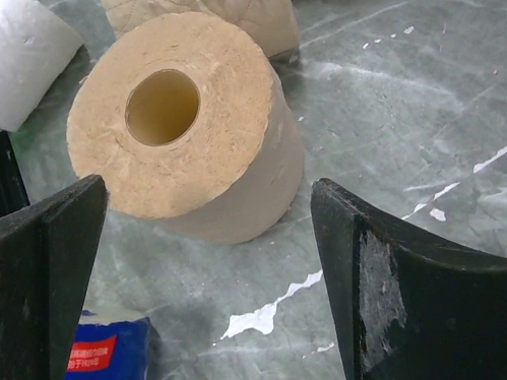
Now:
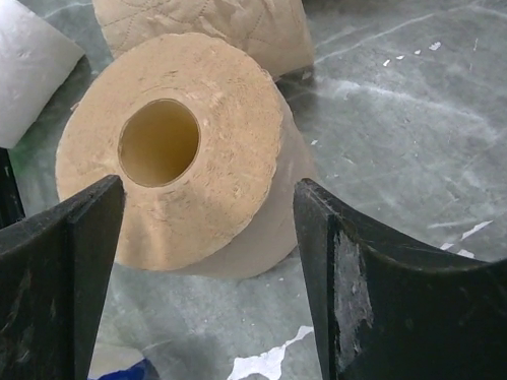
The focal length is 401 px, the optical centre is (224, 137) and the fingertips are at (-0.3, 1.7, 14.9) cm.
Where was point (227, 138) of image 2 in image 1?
[224, 101]
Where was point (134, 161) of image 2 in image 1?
[140, 124]
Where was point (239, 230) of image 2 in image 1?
[236, 177]
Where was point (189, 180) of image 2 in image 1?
[190, 138]
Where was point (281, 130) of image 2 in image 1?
[272, 92]
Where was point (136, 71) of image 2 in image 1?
[140, 47]
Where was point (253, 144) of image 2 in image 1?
[247, 105]
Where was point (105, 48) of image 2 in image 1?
[104, 35]
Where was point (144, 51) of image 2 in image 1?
[147, 29]
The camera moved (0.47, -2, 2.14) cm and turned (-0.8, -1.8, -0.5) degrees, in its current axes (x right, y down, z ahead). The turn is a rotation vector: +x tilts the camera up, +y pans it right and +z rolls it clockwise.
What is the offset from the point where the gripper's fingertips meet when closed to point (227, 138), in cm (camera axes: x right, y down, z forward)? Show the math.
Match in image 1: (224, 101)
Lens distortion: small
Without the rotation = (224, 101) rotated by (0.8, 1.8, 0.5) degrees = (237, 95)
Disparity in y = 95 − 138 = -43 px
Pixels from centre = 95 − 137 = -42 px
Depth = (focal length × move down − pixels from centre × move ahead) ÷ disparity = (401 × (-2) − (-42) × 2.14) ÷ (-43) = (-802 − (-89.88)) ÷ (-43) = -712.12 ÷ (-43) = 16.6 cm
Right of the camera = (x − centre x) × depth ÷ focal length = (227 − 224) × 16.6 ÷ 401 = 0.1 cm
Down from the camera = (y − centre y) × depth ÷ focal length = (138 − 137) × 16.6 ÷ 401 = 0.0 cm
Offset = (right, down, depth) − fingertips = (0.1, 0.0, 16.6) − (-0.3, 1.7, 14.9) = (0.4, -1.7, 1.7) cm
Would the fingertips close on that exact spot? no
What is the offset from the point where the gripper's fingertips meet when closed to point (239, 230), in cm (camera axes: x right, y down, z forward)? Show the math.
Match in image 1: (236, 177)
Lens distortion: small
Without the rotation = (236, 177) rotated by (0.8, 1.8, 0.5) degrees = (248, 172)
Disparity in y = 172 − 230 = -58 px
Pixels from centre = 172 − 137 = 35 px
Depth = (focal length × move down − pixels from centre × move ahead) ÷ disparity = (401 × (-2) − 35 × 2.14) ÷ (-58) = (-802 − 74.9) ÷ (-58) = -876.9 ÷ (-58) = 15.1 cm
Right of the camera = (x − centre x) × depth ÷ focal length = (239 − 224) × 15.1 ÷ 401 = 0.6 cm
Down from the camera = (y − centre y) × depth ÷ focal length = (230 − 137) × 15.1 ÷ 401 = 3.5 cm
Offset = (right, down, depth) − fingertips = (0.6, 3.5, 15.1) − (-0.3, 1.7, 14.9) = (0.9, 1.8, 0.2) cm
Would the fingertips close on that exact spot? maybe
